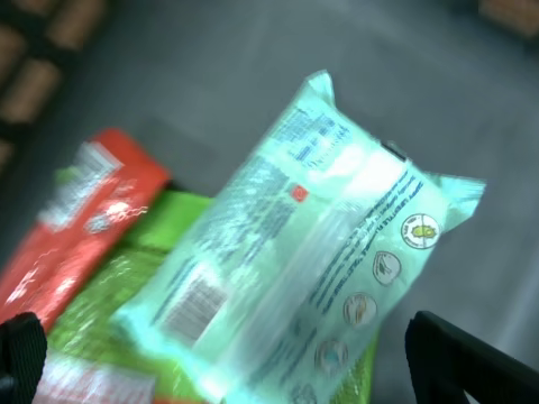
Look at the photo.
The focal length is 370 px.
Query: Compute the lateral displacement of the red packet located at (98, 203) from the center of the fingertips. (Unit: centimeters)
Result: 4.8 cm left, more or less.
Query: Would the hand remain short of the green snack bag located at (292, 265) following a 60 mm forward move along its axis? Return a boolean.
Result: false
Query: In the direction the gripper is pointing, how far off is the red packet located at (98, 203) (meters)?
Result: The red packet located at (98, 203): 0.052 m.
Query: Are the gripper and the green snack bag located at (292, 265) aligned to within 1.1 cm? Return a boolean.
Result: false
